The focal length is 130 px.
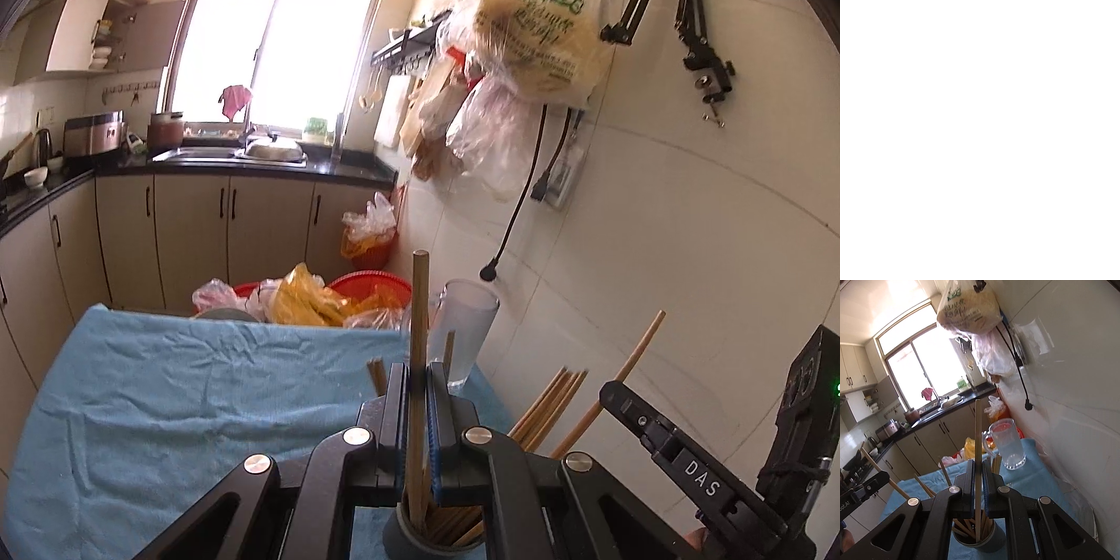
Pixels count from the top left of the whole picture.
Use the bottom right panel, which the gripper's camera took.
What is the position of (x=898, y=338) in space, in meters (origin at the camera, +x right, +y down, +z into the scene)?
(-1.332, -1.388, 1.588)

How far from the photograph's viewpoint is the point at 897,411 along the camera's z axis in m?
1.87

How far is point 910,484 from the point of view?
528 millimetres

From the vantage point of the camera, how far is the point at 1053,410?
0.40m

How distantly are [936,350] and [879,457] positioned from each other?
5.435 ft

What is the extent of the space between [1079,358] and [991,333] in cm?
42.1

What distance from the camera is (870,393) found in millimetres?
1647

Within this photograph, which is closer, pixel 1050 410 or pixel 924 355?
pixel 1050 410

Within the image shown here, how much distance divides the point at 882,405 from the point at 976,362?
2.04 metres

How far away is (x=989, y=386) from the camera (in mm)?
1558

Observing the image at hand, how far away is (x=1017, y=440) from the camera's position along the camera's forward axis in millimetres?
380

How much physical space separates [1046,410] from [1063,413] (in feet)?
0.38

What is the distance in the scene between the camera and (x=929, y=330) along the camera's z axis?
1.62 meters

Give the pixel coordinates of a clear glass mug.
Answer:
[1007, 445]

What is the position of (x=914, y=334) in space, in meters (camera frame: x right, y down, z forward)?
(-1.021, -1.391, 1.602)

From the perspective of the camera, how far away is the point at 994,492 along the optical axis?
7.3 centimetres

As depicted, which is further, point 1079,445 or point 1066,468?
point 1066,468

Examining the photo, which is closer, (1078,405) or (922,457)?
(1078,405)
